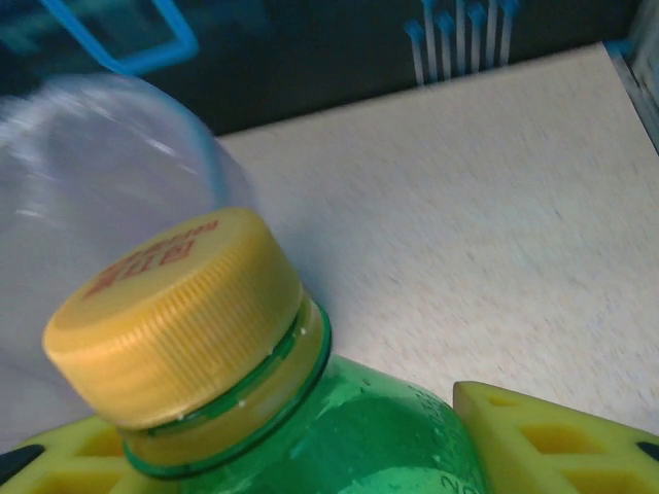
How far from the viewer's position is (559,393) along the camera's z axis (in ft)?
1.191

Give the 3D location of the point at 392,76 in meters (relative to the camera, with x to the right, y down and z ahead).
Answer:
(0.084, -0.238, 0.547)

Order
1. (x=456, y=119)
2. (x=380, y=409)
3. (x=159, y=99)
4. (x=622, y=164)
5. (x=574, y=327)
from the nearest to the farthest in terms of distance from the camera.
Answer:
(x=380, y=409)
(x=159, y=99)
(x=574, y=327)
(x=622, y=164)
(x=456, y=119)

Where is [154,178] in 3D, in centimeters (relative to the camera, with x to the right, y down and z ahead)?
(-14.7, -6.0, 33.4)

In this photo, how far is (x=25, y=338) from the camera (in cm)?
32.8

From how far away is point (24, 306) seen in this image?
331mm

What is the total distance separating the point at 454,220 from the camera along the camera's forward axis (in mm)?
462

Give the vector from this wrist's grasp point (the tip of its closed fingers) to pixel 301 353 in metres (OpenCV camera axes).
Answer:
(-0.006, -0.020, -0.034)

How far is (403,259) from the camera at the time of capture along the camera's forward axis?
46.0 centimetres

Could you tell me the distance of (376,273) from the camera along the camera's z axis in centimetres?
46.3

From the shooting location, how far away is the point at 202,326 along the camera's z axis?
0.050m

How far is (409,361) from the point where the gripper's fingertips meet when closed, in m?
0.338

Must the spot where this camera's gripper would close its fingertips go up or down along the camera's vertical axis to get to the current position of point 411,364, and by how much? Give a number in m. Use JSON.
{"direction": "down", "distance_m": 0.081}

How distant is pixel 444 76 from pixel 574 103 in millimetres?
165

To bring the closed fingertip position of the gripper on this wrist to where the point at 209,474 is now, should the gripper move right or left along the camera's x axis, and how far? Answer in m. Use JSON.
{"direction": "left", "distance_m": 0.018}

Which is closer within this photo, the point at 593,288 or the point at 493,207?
the point at 593,288

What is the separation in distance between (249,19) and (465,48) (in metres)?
0.271

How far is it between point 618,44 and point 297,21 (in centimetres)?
40.2

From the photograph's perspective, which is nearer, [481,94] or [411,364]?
[411,364]

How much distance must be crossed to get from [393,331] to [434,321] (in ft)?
0.142

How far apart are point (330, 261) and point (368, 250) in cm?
4.8

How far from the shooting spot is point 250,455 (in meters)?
0.053

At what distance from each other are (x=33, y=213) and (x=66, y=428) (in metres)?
0.318

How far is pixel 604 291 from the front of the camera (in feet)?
1.269

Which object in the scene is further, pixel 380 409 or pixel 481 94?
pixel 481 94

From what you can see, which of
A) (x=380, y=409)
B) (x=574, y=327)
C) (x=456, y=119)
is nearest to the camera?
(x=380, y=409)

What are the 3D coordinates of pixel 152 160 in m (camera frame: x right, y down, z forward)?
(-0.139, -0.071, 0.313)
